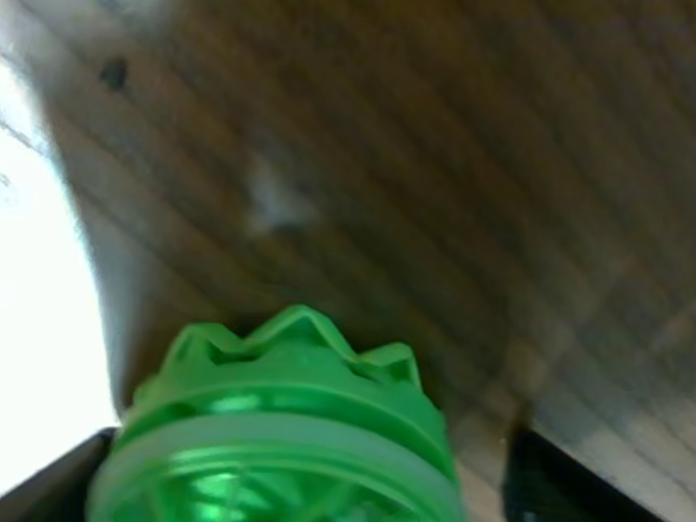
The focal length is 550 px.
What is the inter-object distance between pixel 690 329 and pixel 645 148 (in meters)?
0.032

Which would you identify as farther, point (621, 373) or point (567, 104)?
point (621, 373)

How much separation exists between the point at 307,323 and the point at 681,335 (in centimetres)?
5.4

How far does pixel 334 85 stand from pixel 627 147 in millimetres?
34

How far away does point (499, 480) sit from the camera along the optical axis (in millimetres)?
105

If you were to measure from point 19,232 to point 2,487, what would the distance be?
67mm

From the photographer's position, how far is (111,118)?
62 mm

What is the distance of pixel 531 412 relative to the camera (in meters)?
0.093

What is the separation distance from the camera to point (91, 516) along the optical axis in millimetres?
73

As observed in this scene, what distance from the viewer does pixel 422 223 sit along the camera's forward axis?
71 millimetres

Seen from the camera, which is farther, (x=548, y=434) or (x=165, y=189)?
(x=548, y=434)

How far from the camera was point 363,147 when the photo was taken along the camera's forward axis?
65 millimetres

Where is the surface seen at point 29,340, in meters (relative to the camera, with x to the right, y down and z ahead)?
(-0.050, 0.013, 0.083)

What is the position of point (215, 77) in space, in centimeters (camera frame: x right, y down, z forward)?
(-1.5, -2.0, 6.0)

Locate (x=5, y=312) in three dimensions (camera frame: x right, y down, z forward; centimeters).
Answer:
(-5.2, 0.8, 8.0)

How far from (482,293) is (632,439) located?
0.145 ft

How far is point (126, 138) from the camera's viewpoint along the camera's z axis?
64 millimetres

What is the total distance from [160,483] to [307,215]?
0.041 m

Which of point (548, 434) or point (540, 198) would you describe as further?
point (548, 434)

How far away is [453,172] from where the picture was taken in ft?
0.221

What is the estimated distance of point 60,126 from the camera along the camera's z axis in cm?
6.3
